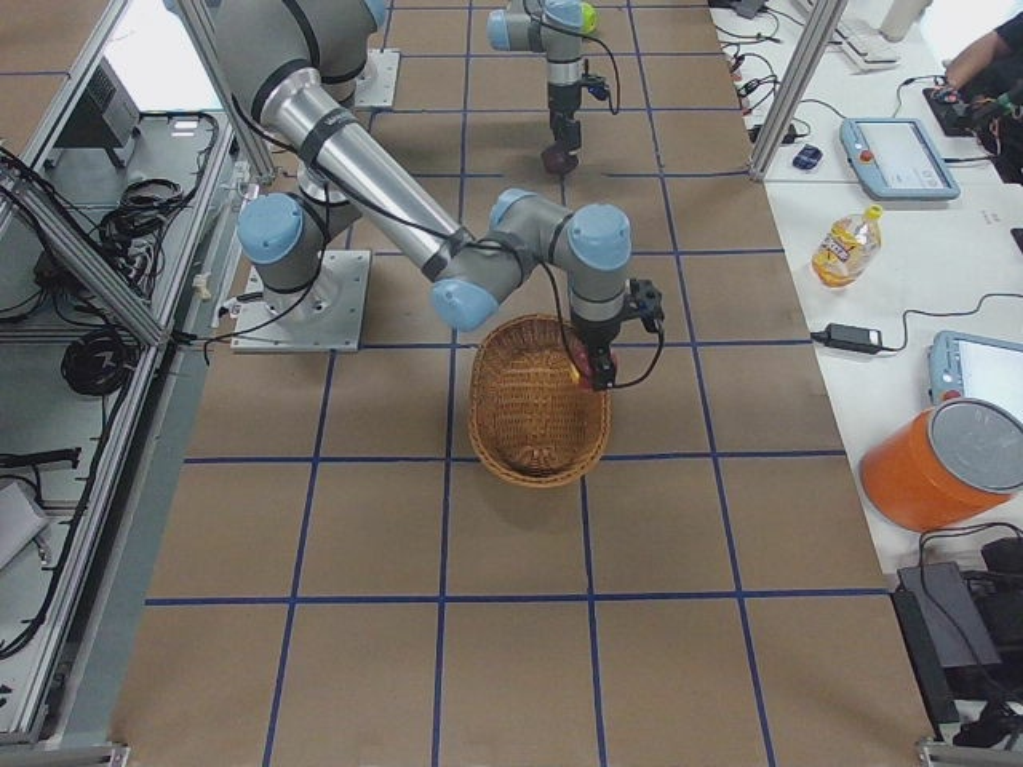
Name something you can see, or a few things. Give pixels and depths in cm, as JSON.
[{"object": "aluminium frame post", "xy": [785, 117], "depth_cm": 126.2}, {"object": "orange round container", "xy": [950, 464], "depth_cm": 91.5}, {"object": "black power adapter", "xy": [863, 339], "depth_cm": 124.8}, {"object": "orange drink bottle", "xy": [851, 243], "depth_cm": 124.6}, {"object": "dark blue checkered pouch", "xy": [808, 157], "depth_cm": 152.2}]
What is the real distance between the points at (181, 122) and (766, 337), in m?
2.563
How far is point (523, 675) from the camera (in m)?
0.891
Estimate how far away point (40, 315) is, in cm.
200.8
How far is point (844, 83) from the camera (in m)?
1.706
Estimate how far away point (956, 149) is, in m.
1.565
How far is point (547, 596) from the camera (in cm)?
94.7
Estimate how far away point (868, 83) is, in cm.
170.6
